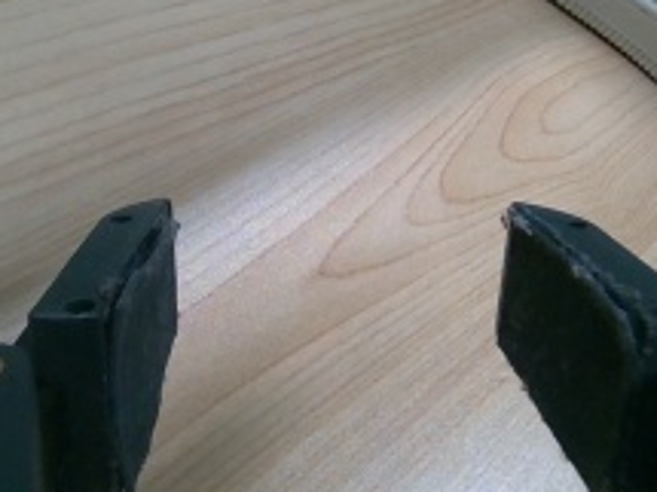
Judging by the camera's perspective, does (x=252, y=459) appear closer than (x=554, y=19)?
Yes

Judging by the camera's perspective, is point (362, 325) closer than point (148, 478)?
No

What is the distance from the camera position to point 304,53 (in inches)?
7.42

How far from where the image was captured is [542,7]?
24.4 cm

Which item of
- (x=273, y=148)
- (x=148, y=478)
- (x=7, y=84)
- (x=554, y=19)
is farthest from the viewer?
(x=554, y=19)

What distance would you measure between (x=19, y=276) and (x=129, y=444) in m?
0.069

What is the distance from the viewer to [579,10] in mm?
241

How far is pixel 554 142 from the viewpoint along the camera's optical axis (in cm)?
21.1

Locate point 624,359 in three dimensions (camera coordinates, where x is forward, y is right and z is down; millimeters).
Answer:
(73, 31, 12)

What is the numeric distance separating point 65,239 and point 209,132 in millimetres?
46

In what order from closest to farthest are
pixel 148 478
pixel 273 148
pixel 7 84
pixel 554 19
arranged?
pixel 148 478, pixel 7 84, pixel 273 148, pixel 554 19

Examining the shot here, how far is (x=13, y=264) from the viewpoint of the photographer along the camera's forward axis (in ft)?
0.428

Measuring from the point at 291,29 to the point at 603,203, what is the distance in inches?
4.20

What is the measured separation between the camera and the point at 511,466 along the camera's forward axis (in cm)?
15.4

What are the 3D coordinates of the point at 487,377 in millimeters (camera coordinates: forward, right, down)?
(162, 37, 31)

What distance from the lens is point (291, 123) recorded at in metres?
0.175

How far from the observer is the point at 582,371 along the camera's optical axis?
0.269 feet

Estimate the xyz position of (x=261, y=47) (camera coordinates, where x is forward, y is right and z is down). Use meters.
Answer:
(0.183, -0.019, -0.056)

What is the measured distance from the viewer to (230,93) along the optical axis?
0.172m

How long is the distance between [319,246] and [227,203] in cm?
2.4

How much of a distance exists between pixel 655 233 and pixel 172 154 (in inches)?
5.75

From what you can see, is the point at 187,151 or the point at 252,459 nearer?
the point at 252,459

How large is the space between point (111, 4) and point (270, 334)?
0.098m
